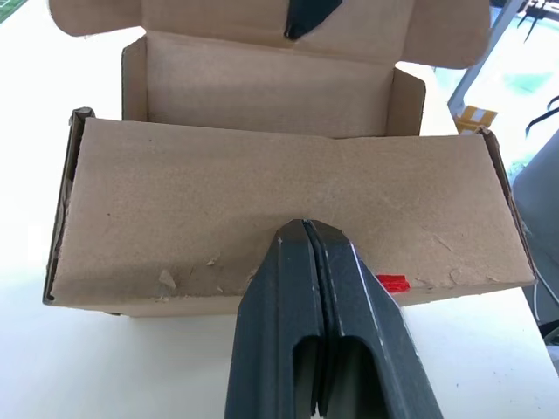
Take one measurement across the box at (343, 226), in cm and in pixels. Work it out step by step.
Real span ≈ 14.8 cm
Opposite edges: (59, 209), (519, 238)
Apparent span = √((519 - 59)² + (238 - 209)²) = 461 px
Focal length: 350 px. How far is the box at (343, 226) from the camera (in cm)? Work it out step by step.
Depth = focal length · real span / apparent span = 350 · 14.8 / 461 = 11.2 cm
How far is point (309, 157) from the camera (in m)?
0.117
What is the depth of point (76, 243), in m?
0.096
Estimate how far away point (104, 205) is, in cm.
10.1
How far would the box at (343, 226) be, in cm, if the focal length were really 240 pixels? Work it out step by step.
Depth = focal length · real span / apparent span = 240 · 14.8 / 461 = 7.7 cm
